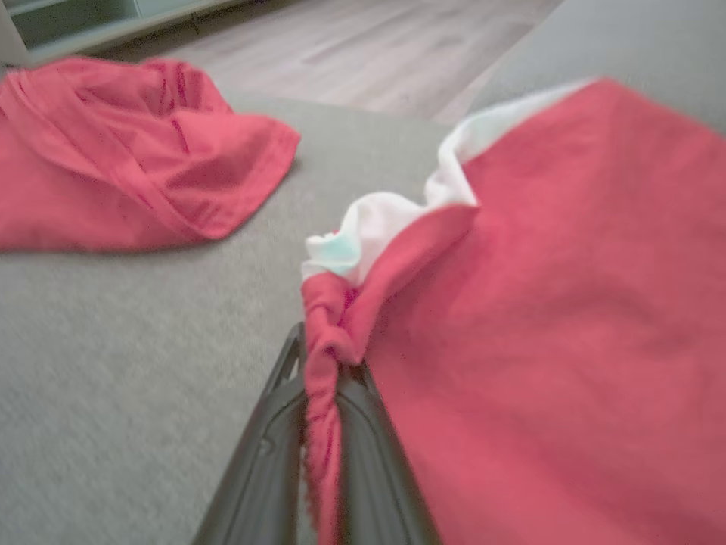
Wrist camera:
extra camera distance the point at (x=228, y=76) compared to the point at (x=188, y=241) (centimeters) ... 135.6
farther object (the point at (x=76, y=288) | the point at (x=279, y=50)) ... point at (x=279, y=50)
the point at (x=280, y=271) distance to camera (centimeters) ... 17.0
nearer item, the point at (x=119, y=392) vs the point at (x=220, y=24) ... point at (x=119, y=392)
